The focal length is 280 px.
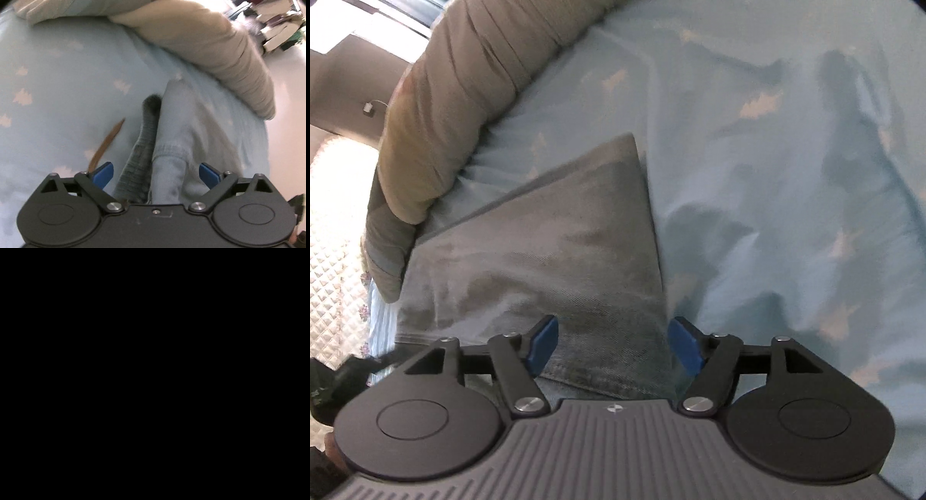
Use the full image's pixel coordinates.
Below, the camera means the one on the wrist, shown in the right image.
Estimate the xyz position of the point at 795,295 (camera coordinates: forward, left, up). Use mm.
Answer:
(170, -126, -30)

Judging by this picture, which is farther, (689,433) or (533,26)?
(533,26)

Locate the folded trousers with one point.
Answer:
[549,262]

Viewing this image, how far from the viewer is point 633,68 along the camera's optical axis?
0.32 m

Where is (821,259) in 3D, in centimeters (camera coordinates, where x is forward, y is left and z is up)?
(16.4, -14.5, -0.6)

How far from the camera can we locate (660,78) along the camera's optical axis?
288 mm

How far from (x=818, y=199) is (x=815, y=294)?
2.78 inches

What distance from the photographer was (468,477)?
0.112 ft

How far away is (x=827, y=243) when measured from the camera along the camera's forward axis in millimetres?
164

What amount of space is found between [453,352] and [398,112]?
20.54 inches

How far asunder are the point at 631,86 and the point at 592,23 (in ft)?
0.65

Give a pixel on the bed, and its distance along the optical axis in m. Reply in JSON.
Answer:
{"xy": [580, 96], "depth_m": 0.362}

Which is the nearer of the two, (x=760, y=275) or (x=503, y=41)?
(x=760, y=275)

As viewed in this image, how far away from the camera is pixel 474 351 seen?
0.262 ft

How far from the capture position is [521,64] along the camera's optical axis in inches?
15.08

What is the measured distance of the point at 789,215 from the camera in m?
0.18

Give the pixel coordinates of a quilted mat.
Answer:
(333,239)

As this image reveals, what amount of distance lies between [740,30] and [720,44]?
0.127ft

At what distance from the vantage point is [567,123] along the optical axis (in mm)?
361

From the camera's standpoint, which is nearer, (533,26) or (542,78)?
(533,26)
